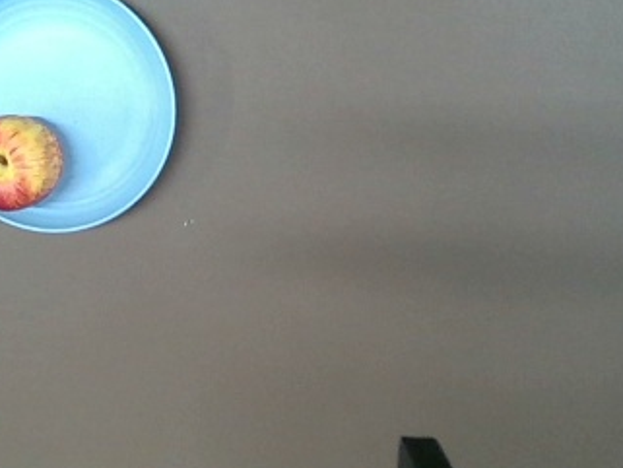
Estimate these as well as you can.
(1) What's the camera's distance to the plate located at x=84, y=61?
Options: 314 millimetres | 571 millimetres | 95 millimetres | 172 millimetres
Solution: 571 millimetres
(2) I want to know how far the plate located at x=84, y=61 is from the apple located at x=10, y=164.
Options: 102 millimetres | 58 millimetres
Solution: 102 millimetres
(3) Is it more than 400 millimetres from the camera to the spot at x=464, y=451?
Options: Yes | No
Solution: Yes
(4) Looking at this photo, what's the depth of the apple located at x=10, y=164?
Options: 319 millimetres | 535 millimetres
Solution: 535 millimetres
